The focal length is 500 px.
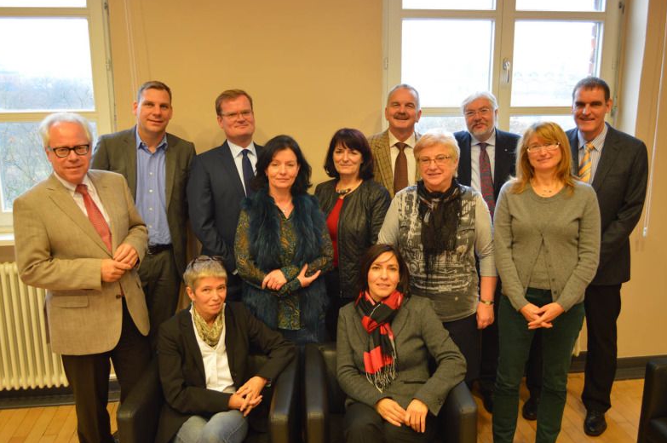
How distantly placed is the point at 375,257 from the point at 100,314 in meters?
1.20

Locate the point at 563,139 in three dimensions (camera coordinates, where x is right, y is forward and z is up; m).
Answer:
(0.98, 2.15, 0.35)

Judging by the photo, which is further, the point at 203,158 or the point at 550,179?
the point at 203,158

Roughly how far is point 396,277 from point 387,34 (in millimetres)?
1780

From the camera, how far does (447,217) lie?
7.21ft

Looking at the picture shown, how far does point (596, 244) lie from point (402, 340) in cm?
94

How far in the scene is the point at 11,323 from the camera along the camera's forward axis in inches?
118

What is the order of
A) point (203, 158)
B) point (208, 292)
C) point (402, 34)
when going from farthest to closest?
point (402, 34) > point (203, 158) > point (208, 292)

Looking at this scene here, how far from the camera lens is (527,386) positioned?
301 centimetres

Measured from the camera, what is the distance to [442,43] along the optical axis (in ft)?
11.0

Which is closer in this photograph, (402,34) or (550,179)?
(550,179)

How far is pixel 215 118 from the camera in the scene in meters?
3.09

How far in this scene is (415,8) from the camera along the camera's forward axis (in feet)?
10.7

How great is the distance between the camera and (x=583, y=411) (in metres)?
2.96

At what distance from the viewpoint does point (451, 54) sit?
3.36m

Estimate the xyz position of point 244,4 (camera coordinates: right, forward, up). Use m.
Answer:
(-0.53, 2.99, 1.29)

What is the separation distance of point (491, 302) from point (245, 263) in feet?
3.73

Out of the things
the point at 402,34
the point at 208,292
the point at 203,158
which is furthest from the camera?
the point at 402,34

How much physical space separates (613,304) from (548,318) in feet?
2.73

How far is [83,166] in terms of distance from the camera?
2.08m

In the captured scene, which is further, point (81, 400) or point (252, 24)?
point (252, 24)

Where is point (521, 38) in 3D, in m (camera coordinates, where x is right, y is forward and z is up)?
(1.27, 3.39, 1.23)

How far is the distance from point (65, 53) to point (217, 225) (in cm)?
152
